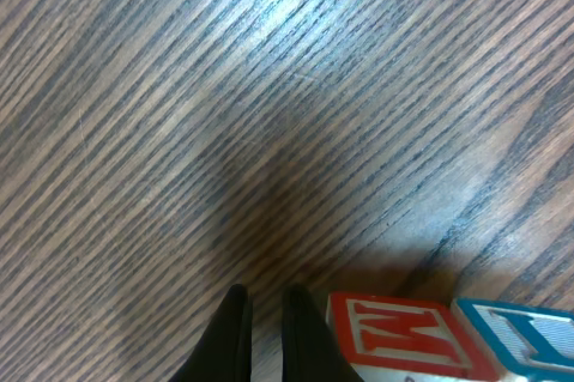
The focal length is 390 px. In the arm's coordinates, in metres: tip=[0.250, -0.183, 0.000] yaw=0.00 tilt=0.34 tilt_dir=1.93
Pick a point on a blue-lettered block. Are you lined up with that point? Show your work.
Blue-lettered block: at (542, 345)
Spot straight below the gripper: (263, 289)
Gap right in the image ≈ 0.061 m
Gap up in the image ≈ 0.000 m
Image right, in the arm's axes = (cos(yaw), sin(yaw)) = (cos(0.00), sin(0.00)) = (1.000, 0.000)
Image up, in the arm's axes = (-sin(yaw), cos(yaw)) = (0.000, 1.000)
Move = gap right · image right + gap up · image up = 0.061 · (1.000, 0.000) + 0.000 · (0.000, 1.000) = (0.061, 0.000) m
Goal = tip + move = (0.250, -0.183) + (0.061, 0.000) = (0.311, -0.183) m
Distance to move = √(0.061² + 0.000²) = 0.061 m
Lined up (within 0.02 m)? 0.061 ≥ 0.02, so no
